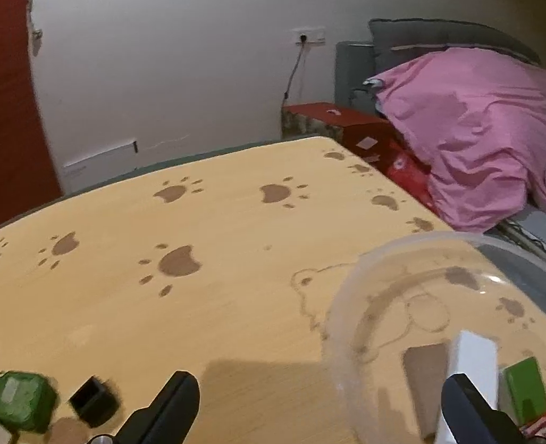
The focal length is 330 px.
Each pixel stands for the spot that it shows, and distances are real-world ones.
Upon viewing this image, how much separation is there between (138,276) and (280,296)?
0.132m

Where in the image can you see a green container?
[19, 400]

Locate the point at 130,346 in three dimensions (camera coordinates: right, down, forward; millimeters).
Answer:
(-108, 85, 214)

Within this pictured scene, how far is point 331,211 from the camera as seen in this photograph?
1.129ft

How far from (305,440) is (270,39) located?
1.729 metres

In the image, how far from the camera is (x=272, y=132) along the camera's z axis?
1.756 m

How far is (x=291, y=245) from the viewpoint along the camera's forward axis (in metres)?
0.299

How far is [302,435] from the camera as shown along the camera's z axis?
155 mm

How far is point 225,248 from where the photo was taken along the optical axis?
0.988 ft

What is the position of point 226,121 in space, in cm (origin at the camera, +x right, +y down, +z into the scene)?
(-24.8, -52.7, 165.5)

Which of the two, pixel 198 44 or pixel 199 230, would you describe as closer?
pixel 199 230

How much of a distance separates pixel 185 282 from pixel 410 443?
207 millimetres

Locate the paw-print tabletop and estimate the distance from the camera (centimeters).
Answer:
(222, 327), 22.5 centimeters

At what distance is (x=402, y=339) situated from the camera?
204 mm

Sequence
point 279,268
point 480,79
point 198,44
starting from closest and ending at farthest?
point 279,268, point 480,79, point 198,44

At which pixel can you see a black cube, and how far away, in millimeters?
[94,400], 155 millimeters

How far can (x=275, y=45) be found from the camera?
1536mm

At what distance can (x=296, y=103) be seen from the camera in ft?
5.654

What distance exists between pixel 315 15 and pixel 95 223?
1.645 meters

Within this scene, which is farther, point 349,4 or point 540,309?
point 349,4
